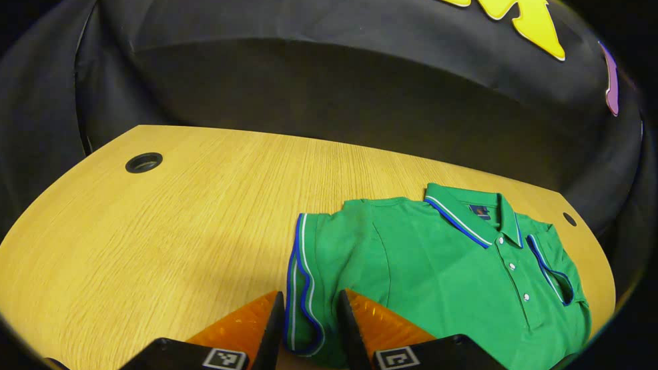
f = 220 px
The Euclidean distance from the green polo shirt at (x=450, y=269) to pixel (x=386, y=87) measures 25.4 cm.
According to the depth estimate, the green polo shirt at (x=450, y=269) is 16.4 cm from the camera.
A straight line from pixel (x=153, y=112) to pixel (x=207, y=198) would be 26.8 cm long.
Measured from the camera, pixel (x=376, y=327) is 8.3 cm away.
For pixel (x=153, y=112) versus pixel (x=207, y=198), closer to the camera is pixel (x=207, y=198).
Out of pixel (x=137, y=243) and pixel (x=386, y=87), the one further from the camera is pixel (x=386, y=87).
